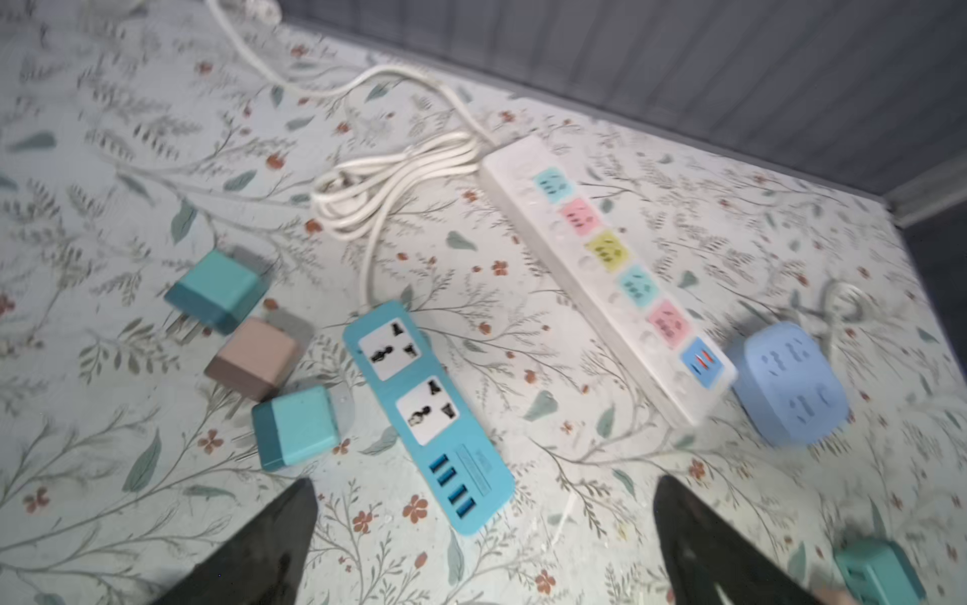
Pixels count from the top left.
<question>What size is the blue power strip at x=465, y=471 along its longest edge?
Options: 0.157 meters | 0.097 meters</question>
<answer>0.157 meters</answer>
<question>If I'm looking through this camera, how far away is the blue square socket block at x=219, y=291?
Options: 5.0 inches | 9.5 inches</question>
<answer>9.5 inches</answer>
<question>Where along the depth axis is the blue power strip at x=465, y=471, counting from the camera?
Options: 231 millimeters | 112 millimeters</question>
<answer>231 millimeters</answer>
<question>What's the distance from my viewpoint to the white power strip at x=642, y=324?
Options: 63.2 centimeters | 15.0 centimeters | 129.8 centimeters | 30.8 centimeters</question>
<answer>30.8 centimeters</answer>
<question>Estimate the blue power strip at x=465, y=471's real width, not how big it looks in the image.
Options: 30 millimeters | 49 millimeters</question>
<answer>49 millimeters</answer>
